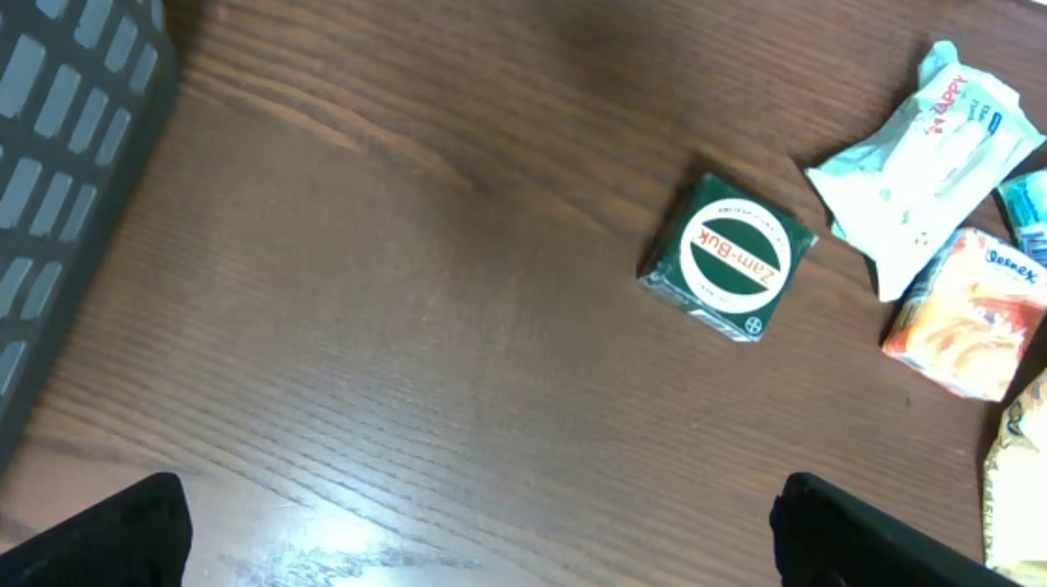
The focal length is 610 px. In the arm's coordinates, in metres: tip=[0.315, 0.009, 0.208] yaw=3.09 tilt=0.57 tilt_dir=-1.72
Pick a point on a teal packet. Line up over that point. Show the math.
Teal packet: pixel (1036, 195)
Going straight down, the gripper lands at: (446, 405)
Gap right in the picture ≈ 0.301 m
Gap up in the picture ≈ 0.109 m
Picture right, in the arm's axes = (cos(yaw), sin(yaw)) = (cos(3.09), sin(3.09)) = (-0.999, 0.052)
Picture up, in the arm's axes = (-sin(yaw), cos(yaw)) = (-0.052, -0.999)
Move = gap right * picture right + gap up * picture up = 0.301 * (-0.999, 0.052) + 0.109 * (-0.052, -0.999) = (-0.306, -0.093) m
Goal = tip + move = (0.315, 0.009) + (-0.306, -0.093) = (0.009, -0.084) m
Distance to move = sqrt((-0.306)^2 + (-0.093)^2) = 0.320 m
Lined up to begin with (within 0.02 m)? 0.320 >= 0.02, so no
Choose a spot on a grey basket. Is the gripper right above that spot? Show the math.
Grey basket: pixel (23, 55)
Going straight down, the gripper lands at: (446, 405)
Gap right in the picture ≈ -0.138 m
Gap up in the picture ≈ 0.119 m
Picture right, in the arm's axes = (cos(yaw), sin(yaw)) = (cos(3.09), sin(3.09)) = (-0.999, 0.052)
Picture up, in the arm's axes = (-sin(yaw), cos(yaw)) = (-0.052, -0.999)
Move = gap right * picture right + gap up * picture up = -0.138 * (-0.999, 0.052) + 0.119 * (-0.052, -0.999) = (0.132, -0.126) m
Goal = tip + move = (0.315, 0.009) + (0.132, -0.126) = (0.447, -0.117) m
Distance to move = sqrt(0.132^2 + (-0.126)^2) = 0.182 m
Lined up (within 0.02 m)? 0.182 >= 0.02, so no
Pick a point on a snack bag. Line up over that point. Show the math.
Snack bag: pixel (972, 310)
Going straight down, the gripper lands at: (446, 405)
Gap right in the picture ≈ 0.258 m
Gap up in the picture ≈ 0.048 m
Picture right, in the arm's axes = (cos(yaw), sin(yaw)) = (cos(3.09), sin(3.09)) = (-0.999, 0.052)
Picture up, in the arm's axes = (-sin(yaw), cos(yaw)) = (-0.052, -0.999)
Move = gap right * picture right + gap up * picture up = 0.258 * (-0.999, 0.052) + 0.048 * (-0.052, -0.999) = (-0.260, -0.035) m
Goal = tip + move = (0.315, 0.009) + (-0.260, -0.035) = (0.055, -0.026) m
Distance to move = sqrt((-0.260)^2 + (-0.035)^2) = 0.262 m
Lined up to begin with (within 0.02 m)? 0.262 >= 0.02, so no
